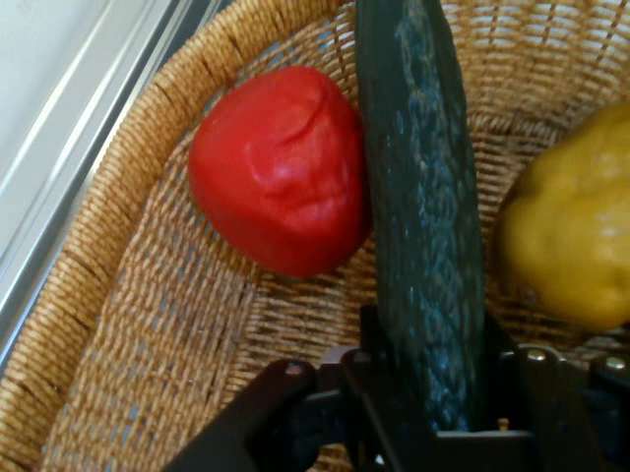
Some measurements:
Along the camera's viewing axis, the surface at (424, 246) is 5.7 in out.
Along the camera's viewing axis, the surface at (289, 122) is 8.0 in out.
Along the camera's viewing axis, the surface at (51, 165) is 12.8 in out.
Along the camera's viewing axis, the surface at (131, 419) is 8.6 in out.
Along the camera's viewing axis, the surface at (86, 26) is 14.3 in out.
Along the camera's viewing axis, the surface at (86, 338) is 8.0 in out.
